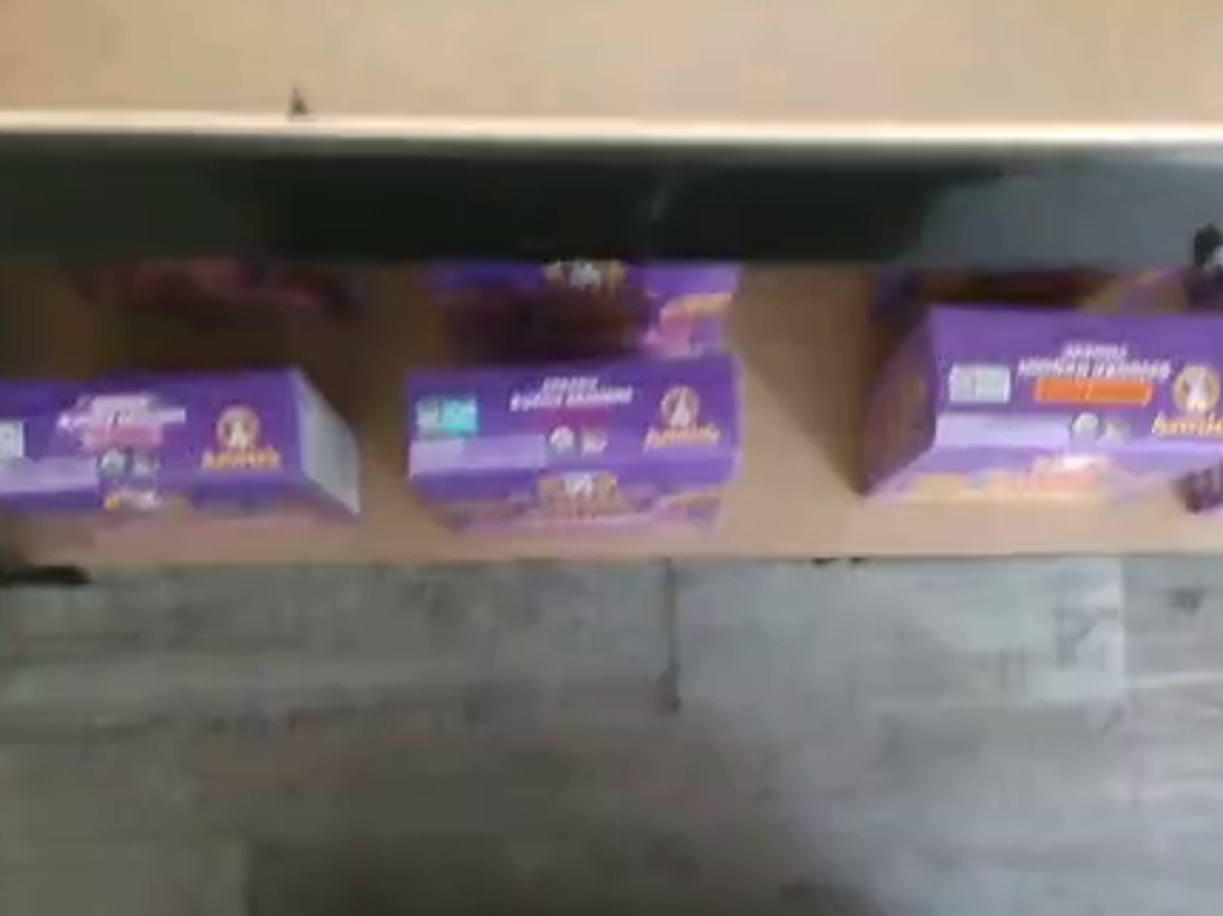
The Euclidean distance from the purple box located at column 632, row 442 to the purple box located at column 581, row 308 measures 12.1 centimeters.
